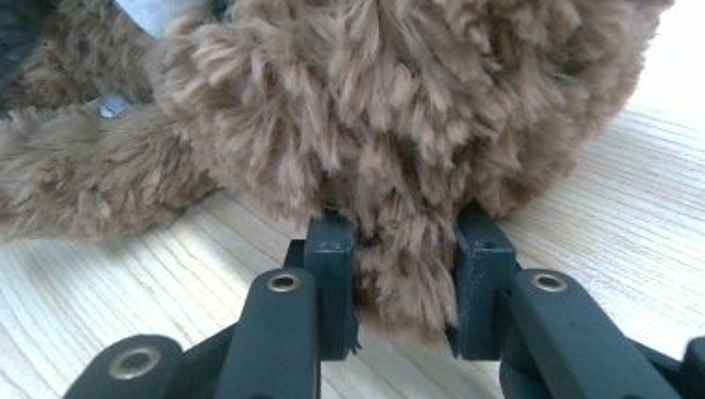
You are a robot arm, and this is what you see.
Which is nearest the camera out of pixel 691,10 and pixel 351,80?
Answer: Pixel 351,80.
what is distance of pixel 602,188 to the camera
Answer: Roughly 0.119 m.
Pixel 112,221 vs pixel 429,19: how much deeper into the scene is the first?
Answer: Roughly 0.088 m.
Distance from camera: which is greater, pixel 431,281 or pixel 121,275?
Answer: Pixel 121,275.
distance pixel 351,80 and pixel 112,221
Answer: Roughly 0.127 m.
